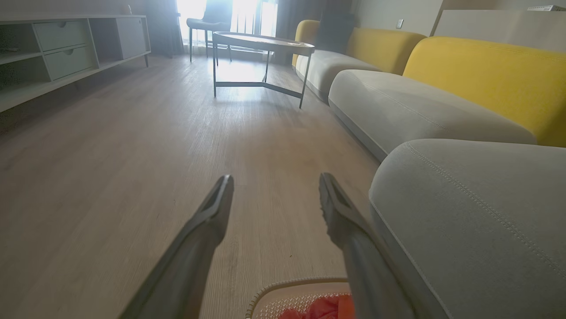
Question: Compared with the point at (250, 151), is the point at (469, 214) closer to the camera?
a) No
b) Yes
Answer: b) Yes

Question: Which is farther from the spot the photo was taken from, the point at (72, 281) or the point at (453, 270)?
a) the point at (72, 281)
b) the point at (453, 270)
Answer: a) the point at (72, 281)

Question: Distance of the point at (47, 201) from the lens?
a) 69.1 cm
b) 45.5 cm
Answer: a) 69.1 cm

Question: Let me know the depth of the point at (422, 84).
a) 266.4 cm
b) 183.0 cm
c) 86.4 cm
d) 125.7 cm
Answer: d) 125.7 cm

Question: From this vantage point, how far off is the point at (447, 123)?
a) 326.9 cm
b) 161.5 cm
c) 79.8 cm
d) 661.6 cm
Answer: c) 79.8 cm

